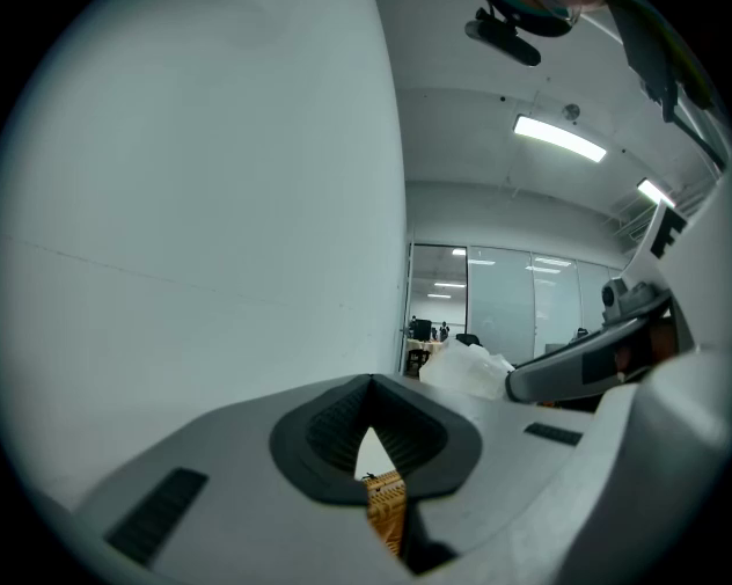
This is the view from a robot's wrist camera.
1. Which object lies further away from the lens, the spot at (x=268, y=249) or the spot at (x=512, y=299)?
spot at (x=512, y=299)
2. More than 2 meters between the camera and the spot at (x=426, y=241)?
Yes.
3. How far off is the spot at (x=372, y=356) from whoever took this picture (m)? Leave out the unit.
0.657
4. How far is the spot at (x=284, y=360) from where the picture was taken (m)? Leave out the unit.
0.180
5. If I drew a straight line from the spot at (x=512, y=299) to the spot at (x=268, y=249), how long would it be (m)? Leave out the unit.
2.884
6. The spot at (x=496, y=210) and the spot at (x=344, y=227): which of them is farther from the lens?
spot at (x=496, y=210)
